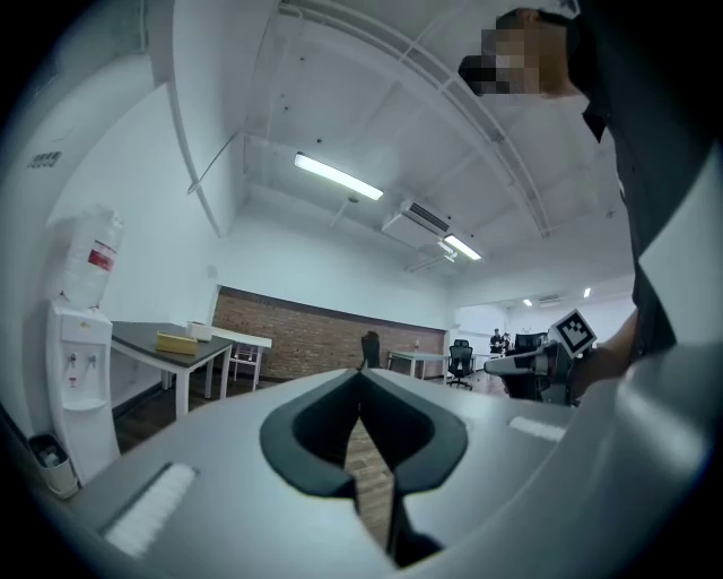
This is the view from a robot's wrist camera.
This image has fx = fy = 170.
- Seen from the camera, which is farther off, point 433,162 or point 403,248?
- Point 403,248.
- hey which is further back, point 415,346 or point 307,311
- Point 415,346 sits farther back.
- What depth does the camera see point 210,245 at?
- It's about 193 cm away.
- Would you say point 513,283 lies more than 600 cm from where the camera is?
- no
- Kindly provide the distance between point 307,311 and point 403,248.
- Around 250 cm, point to point.
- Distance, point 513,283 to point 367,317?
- Around 332 cm, point to point.
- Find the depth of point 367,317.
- It's roughly 330 cm from the lens.
